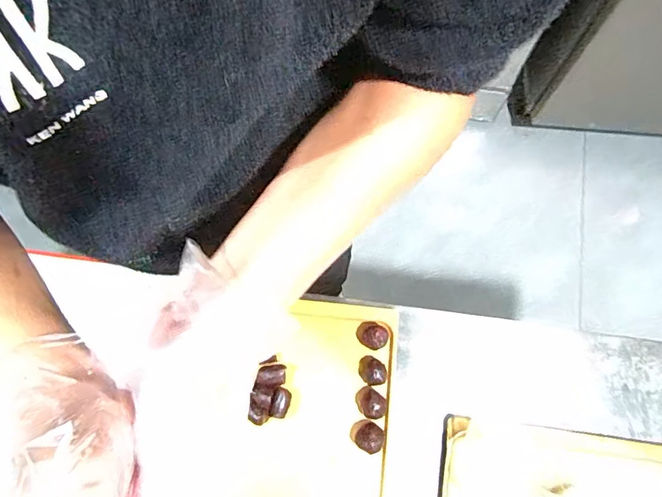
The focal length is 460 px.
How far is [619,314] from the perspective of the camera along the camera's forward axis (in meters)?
1.327

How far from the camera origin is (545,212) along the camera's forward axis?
1471 millimetres

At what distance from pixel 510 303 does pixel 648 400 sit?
0.794 meters

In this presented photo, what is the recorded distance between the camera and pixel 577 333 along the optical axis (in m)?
0.601

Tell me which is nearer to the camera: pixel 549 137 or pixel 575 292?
pixel 575 292

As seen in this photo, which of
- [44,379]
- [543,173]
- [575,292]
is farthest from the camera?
[543,173]

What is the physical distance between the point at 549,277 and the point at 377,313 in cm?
97.4

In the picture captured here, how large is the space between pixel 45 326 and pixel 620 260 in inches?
61.42

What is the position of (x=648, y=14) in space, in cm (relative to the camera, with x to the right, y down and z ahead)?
(93.6, -69.0, 135.1)

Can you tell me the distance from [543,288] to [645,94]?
712 millimetres

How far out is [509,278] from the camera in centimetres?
137.0

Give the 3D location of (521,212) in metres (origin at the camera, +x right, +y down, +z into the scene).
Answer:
(0.612, -0.115, 1.469)

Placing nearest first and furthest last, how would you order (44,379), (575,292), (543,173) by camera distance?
(44,379) < (575,292) < (543,173)

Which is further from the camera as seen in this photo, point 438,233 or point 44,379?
point 438,233

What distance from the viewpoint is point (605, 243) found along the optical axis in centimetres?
143.9

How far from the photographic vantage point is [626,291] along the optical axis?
4.481ft

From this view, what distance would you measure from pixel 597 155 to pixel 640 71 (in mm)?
273

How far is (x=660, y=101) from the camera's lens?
56.22 inches

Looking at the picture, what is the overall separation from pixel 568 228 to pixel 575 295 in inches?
8.71

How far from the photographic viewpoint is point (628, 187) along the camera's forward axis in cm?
150.2

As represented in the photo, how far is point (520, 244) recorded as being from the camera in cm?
142.4

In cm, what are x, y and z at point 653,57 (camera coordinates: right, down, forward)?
(97.5, -57.6, 138.4)

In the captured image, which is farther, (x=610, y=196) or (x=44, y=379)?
(x=610, y=196)
